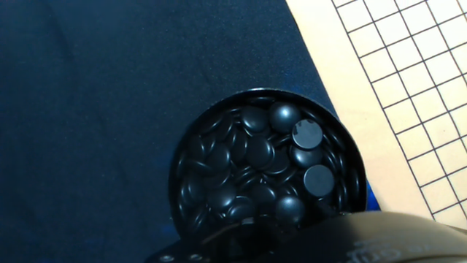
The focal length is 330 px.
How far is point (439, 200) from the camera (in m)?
0.260
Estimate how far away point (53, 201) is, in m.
0.263
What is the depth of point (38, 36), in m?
0.272
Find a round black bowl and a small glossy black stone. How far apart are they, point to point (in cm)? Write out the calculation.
Round black bowl: pixel (270, 95), depth ≈ 22.1 cm
Small glossy black stone: pixel (307, 132), depth ≈ 21.9 cm
Offset across the image ≈ 3.5 cm
Depth offset = 22.1 - 21.9 = 0.2 cm
Straight-line distance = sqrt(offset across the image^2 + depth offset^2) = sqrt(3.5^2 + 0.2^2) = 3.5 cm
